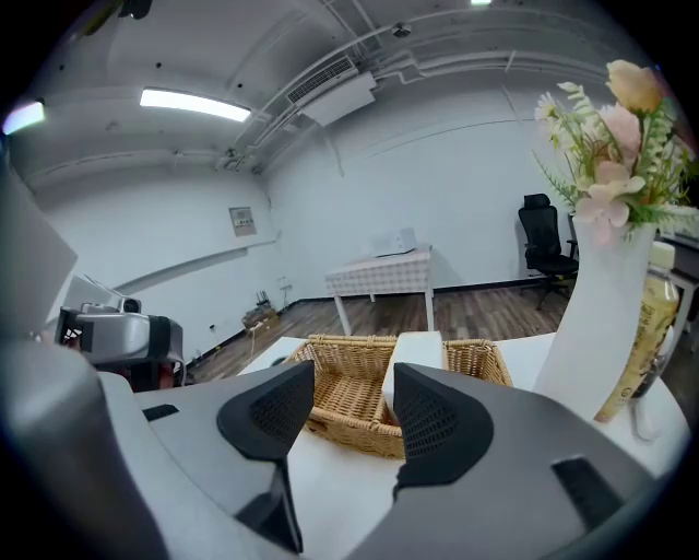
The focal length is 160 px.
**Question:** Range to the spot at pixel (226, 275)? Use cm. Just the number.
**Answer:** 229

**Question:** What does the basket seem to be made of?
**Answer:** Woven wicker

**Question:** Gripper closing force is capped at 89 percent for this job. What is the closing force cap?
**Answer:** 89 percent

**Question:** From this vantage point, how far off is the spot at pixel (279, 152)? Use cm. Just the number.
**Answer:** 239

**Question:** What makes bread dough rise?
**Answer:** Yeast

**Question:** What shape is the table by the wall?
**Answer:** The table has a rectangular top.

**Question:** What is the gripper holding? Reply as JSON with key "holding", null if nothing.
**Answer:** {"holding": null}

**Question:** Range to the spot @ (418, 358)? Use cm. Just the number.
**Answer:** 16

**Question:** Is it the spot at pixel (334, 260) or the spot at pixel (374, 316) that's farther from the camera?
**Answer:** spot at pixel (334, 260)

